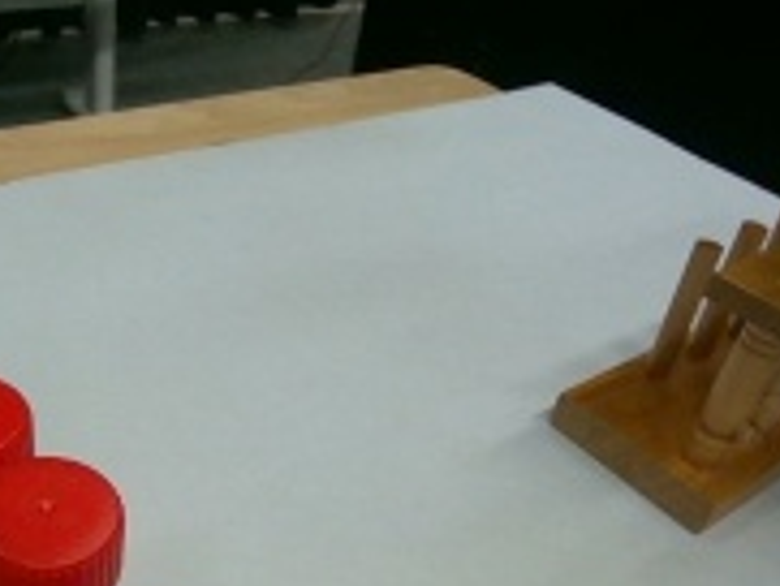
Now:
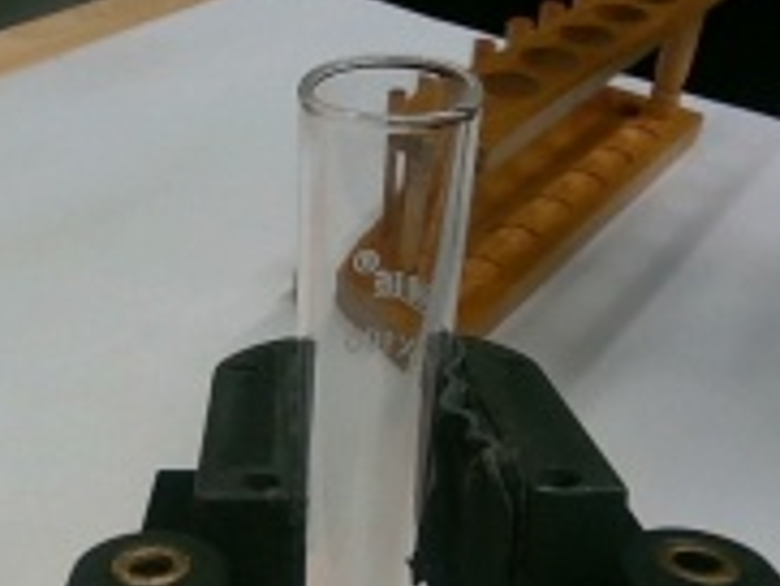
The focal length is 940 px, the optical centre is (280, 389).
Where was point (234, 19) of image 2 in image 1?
[502, 121]
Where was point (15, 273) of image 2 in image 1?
[280, 332]
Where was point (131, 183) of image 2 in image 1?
[395, 266]
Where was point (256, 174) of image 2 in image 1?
[517, 283]
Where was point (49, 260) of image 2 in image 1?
[313, 326]
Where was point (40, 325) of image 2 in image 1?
[302, 389]
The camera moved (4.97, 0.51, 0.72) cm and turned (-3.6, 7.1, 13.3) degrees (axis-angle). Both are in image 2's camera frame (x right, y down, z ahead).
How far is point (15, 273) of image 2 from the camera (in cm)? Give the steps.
Same point in image 1: (280, 332)
Lens distortion: small
Without the rotation = (280, 332) rotated by (3.6, -7.1, -13.3) degrees = (143, 287)
Disparity in x = 143 - 15 = 128 px
Pixels from centre = 143 - 280 = -137 px
Depth = (focal length * move right - pixels from centre * move ahead) / disparity = (940 * 4.97 - (-137) * 0.72) / 128 = (4671.8 - (-98.64)) / 128 = 4770.44 / 128 = 37.3 cm
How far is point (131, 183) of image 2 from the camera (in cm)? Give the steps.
Same point in image 1: (395, 266)
Lens distortion: small
Without the rotation = (395, 266) rotated by (3.6, -7.1, -13.3) degrees = (241, 197)
Disparity in x = 241 - 131 = 110 px
Pixels from centre = 241 - 280 = -39 px
Depth = (focal length * move right - pixels from centre * move ahead) / disparity = (940 * 4.97 - (-39) * 0.72) / 110 = (4671.8 - (-28.08)) / 110 = 4699.88 / 110 = 42.7 cm
